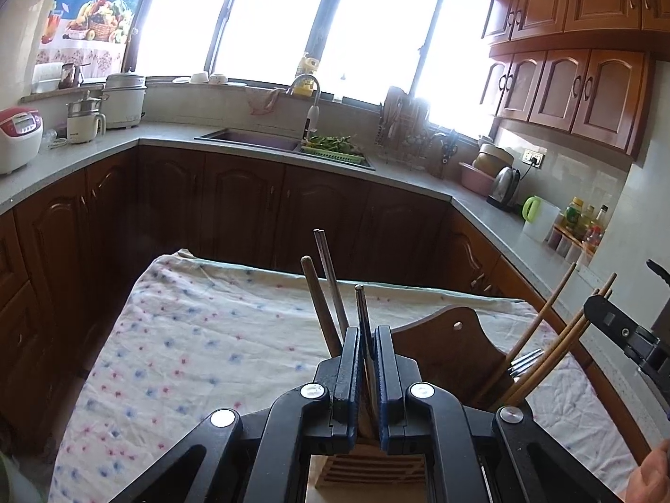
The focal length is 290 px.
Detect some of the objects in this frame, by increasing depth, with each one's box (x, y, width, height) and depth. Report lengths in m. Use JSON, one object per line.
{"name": "wooden chopstick", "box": [301, 256, 42, 101], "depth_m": 0.124}
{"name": "wooden chopstick", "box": [490, 273, 126, 137], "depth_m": 0.185}
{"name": "seasoning bottle", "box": [574, 205, 20, 35], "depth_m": 0.975}
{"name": "seasoning bottle", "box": [565, 197, 18, 35], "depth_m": 1.028}
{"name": "electric kettle", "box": [487, 166, 34, 45], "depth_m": 1.300}
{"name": "kitchen sink", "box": [195, 128, 180, 42], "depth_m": 1.355}

